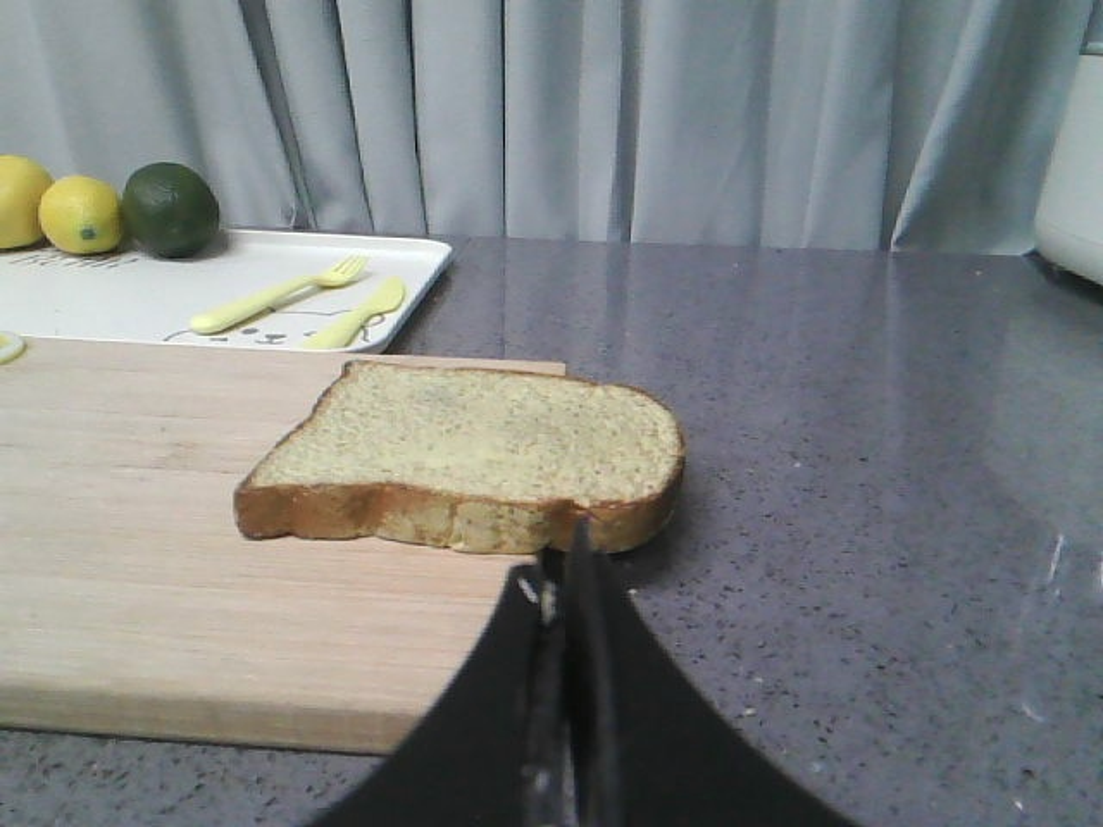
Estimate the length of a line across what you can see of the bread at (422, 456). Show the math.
Physical size ≈ 14.1 cm
Endpoints: (274, 447), (681, 472)
Size in pixels = √((681 - 274)² + (472 - 447)²) = 408 px
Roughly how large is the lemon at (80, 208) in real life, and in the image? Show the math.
Physical size ≈ 5.9 cm
Endpoints: (80, 176), (80, 254)
Size in pixels = 254 - 176 = 78 px
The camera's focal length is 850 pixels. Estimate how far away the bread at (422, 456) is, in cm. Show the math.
Depth = focal length × physical size / size in pixels = 850 × 14.1 / 408 = 29.4 cm
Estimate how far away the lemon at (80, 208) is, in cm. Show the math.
Depth = focal length × physical size / size in pixels = 850 × 5.9 / 78 = 64.3 cm
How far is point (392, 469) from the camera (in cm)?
28.3
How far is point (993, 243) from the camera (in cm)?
74.3
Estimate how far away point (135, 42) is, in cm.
71.5
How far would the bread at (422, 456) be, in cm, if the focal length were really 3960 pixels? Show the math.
Depth = focal length × physical size / size in pixels = 3960 × 14.1 / 408 = 136.9 cm
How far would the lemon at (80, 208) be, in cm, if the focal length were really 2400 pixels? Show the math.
Depth = focal length × physical size / size in pixels = 2400 × 5.9 / 78 = 181.5 cm
